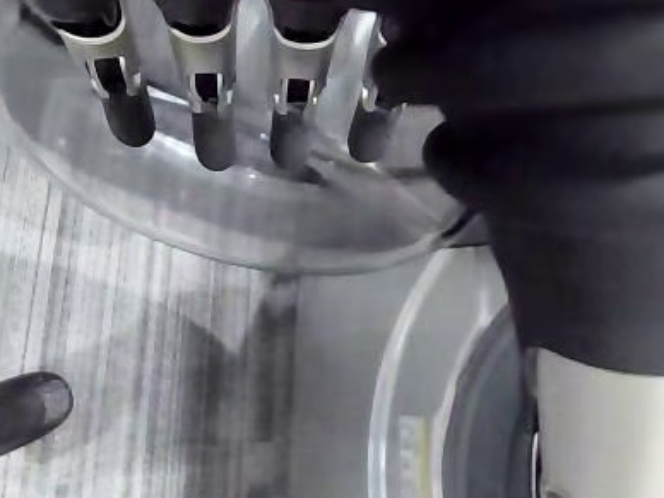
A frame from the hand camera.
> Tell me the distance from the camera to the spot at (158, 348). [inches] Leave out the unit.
24.2
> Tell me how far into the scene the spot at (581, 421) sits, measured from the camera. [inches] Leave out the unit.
3.9
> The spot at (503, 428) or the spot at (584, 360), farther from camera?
spot at (503, 428)
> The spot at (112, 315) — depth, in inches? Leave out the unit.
23.6
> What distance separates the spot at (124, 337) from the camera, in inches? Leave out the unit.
23.7
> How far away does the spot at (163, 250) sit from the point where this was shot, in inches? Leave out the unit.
25.2
